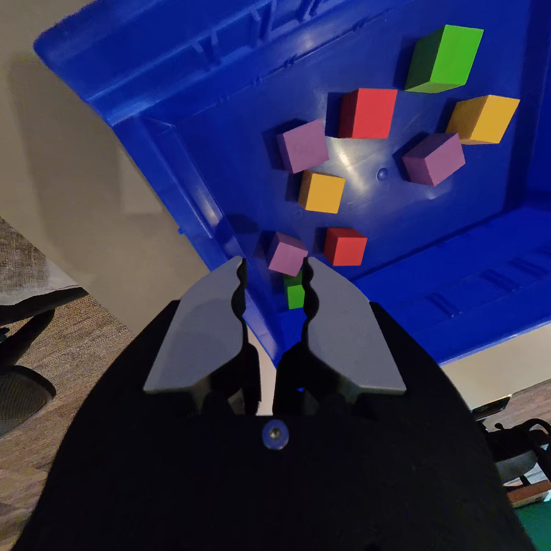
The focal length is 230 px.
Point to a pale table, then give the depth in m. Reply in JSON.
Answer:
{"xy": [74, 167], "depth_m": 0.157}

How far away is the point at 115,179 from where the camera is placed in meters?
0.164

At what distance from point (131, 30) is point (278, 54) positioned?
0.087 m

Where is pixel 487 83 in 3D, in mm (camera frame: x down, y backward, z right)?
(-140, -169, 154)

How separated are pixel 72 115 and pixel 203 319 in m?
0.164

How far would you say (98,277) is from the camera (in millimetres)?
197

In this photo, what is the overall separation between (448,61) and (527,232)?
6.35 inches

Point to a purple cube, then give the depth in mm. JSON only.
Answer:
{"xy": [287, 254], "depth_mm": 184}

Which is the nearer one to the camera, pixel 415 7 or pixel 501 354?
pixel 415 7

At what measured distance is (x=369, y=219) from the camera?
0.680ft

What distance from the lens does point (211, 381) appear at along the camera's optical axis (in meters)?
0.066

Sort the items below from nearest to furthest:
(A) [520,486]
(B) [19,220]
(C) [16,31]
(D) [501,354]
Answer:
1. (C) [16,31]
2. (B) [19,220]
3. (D) [501,354]
4. (A) [520,486]

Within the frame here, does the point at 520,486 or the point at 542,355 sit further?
the point at 520,486

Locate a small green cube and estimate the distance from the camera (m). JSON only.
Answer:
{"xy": [296, 295], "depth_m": 0.204}

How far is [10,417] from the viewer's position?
275 mm

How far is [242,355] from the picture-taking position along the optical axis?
7.2 cm

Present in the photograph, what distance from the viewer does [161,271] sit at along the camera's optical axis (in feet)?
0.667

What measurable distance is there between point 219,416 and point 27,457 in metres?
2.273

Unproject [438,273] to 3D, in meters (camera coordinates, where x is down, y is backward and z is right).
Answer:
(-0.002, -0.207, 0.147)

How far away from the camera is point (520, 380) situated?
0.398 m
